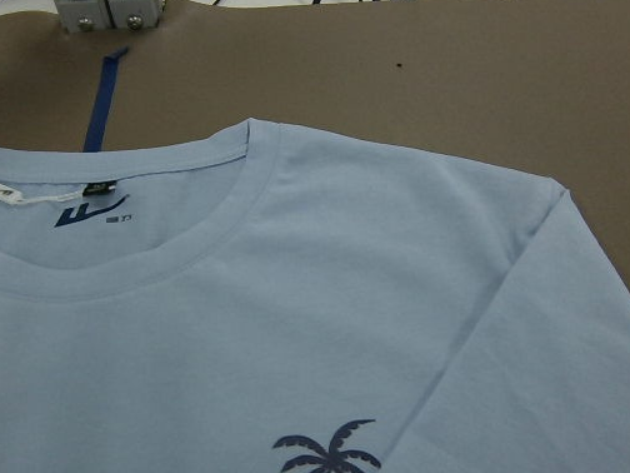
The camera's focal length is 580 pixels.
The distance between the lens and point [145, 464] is 21 centimetres.
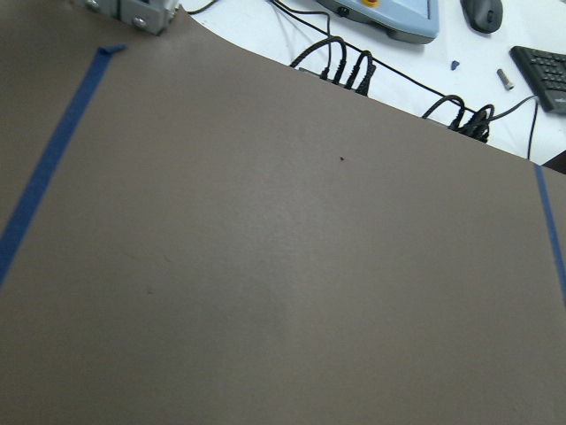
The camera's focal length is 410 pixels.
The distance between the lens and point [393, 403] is 25 centimetres.
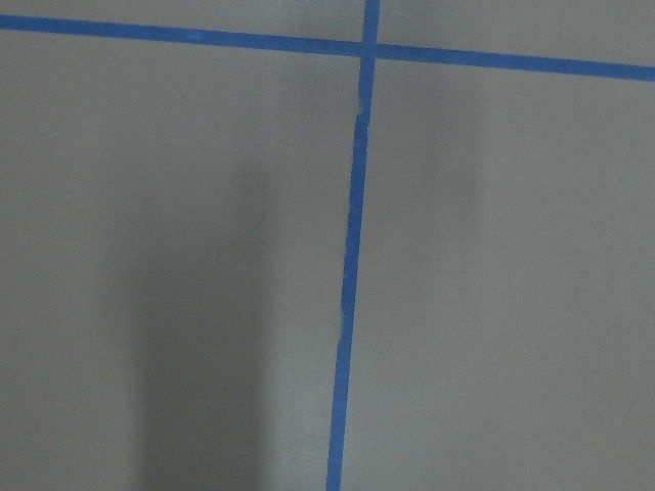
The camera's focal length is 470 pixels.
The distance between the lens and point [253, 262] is 33 centimetres.
